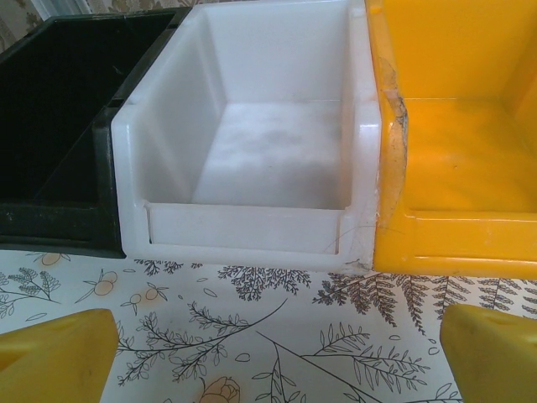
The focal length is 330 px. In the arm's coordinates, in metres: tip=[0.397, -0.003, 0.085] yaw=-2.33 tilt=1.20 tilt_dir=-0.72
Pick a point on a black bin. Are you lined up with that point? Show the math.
Black bin: pixel (68, 75)
Where the gripper would land if lowered straight down: (293, 384)
Error right in the image ≈ -0.171 m
Error up in the image ≈ 0.220 m
Image right, in the arm's axes = (cos(yaw), sin(yaw)) = (cos(-2.33), sin(-2.33)) = (-0.688, -0.725)
Image up, in the arm's axes = (-sin(yaw), cos(yaw)) = (0.725, -0.688)
Move = error right × image right + error up × image up = -0.171 × (-0.688, -0.725) + 0.220 × (0.725, -0.688) = (0.277, -0.027) m
Goal = tip + move = (0.397, -0.003) + (0.277, -0.027) = (0.674, -0.030) m
Length of the move = √(0.277² + (-0.027)²) = 0.278 m
Lined up (within 0.02 m)? 0.278 ≥ 0.02, so no
